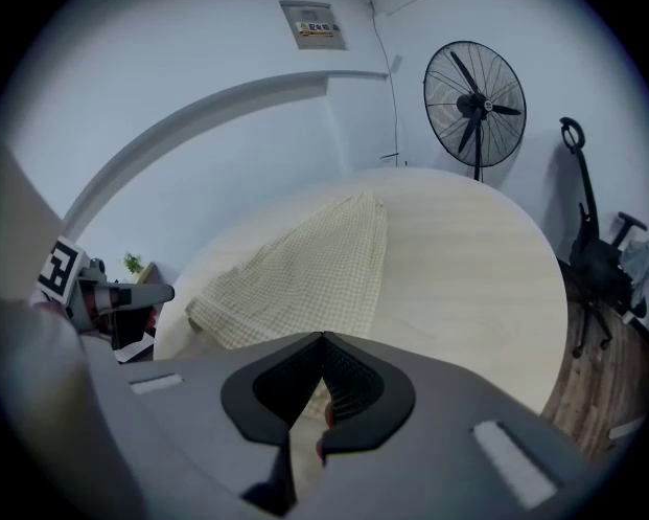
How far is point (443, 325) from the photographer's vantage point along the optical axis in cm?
12.3

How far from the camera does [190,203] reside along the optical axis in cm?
81.8

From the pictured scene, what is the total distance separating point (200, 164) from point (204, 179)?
0.098 meters

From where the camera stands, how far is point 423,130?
0.980 meters

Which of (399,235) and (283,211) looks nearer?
(399,235)

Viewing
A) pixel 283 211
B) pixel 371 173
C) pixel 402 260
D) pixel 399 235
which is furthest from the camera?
pixel 371 173

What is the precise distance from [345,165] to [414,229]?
1.222 meters

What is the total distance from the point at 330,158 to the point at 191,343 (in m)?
1.366

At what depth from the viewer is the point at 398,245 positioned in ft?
0.740

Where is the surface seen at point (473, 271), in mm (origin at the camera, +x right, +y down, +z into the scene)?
(182, 15, 148)

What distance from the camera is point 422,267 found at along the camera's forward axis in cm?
18.2

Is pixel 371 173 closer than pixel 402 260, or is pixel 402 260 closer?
pixel 402 260

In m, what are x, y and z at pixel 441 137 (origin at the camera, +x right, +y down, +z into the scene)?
(0.626, -0.654, 0.590)

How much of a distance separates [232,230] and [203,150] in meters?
0.706

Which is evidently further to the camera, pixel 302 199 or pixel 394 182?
pixel 302 199

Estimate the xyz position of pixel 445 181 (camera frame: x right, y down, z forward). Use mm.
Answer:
(345, -222, 353)

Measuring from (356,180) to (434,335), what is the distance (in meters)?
0.580

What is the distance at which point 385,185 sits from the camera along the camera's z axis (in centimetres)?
43.1

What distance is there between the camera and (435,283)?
0.160 metres

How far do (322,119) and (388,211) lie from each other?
3.825ft

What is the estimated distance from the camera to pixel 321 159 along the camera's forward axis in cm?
110.6

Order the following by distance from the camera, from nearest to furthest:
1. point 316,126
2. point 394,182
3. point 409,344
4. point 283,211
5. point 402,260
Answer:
point 409,344 → point 402,260 → point 394,182 → point 283,211 → point 316,126

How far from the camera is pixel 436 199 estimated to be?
0.962 feet
